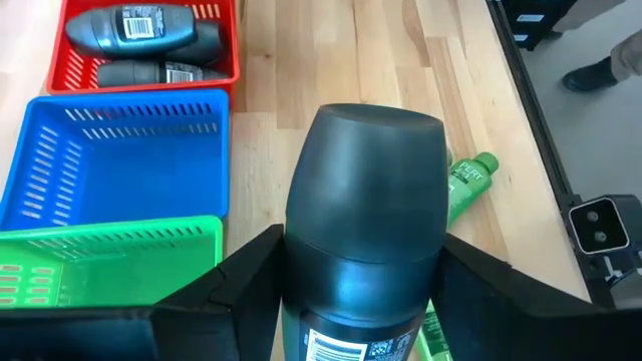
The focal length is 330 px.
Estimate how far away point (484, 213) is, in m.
0.311
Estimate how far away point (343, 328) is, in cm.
8.3
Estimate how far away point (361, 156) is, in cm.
7.6
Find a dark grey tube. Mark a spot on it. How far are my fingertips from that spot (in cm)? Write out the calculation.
Where the fingertips would meet: pixel (354, 240), depth ≈ 11.0 cm
Dark grey tube: pixel (363, 246), depth ≈ 7.6 cm
Forward = object depth - fingertip depth = 7.6 - 11.0 = -3.4 cm
Right of the fingertips ≈ -0.1 cm
Down from the fingertips ≈ -0.4 cm
Total distance = √(forward² + right² + down²) = √((-3.4)² + (-0.1)² + (-0.4)²) = 3.4 cm
